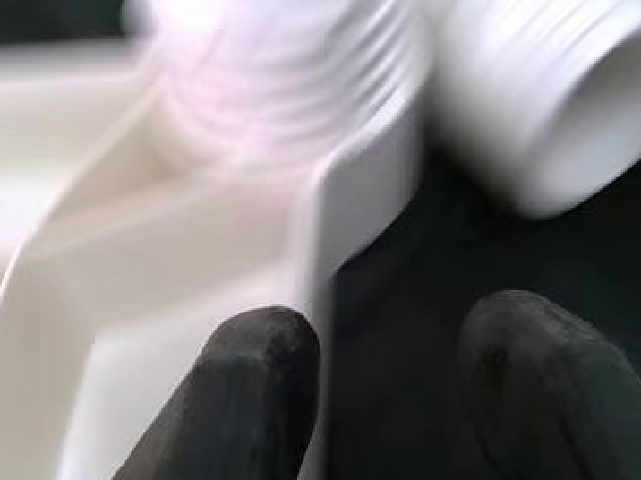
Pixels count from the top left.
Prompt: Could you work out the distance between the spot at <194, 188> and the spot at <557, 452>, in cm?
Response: around 10.8 cm

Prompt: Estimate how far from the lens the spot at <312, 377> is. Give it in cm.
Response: around 9.4 cm

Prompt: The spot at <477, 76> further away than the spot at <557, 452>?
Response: yep

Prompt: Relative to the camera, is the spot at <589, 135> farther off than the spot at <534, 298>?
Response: yep

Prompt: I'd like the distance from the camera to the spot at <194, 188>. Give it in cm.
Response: around 15.8 cm

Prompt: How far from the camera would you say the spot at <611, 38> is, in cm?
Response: around 14.4 cm

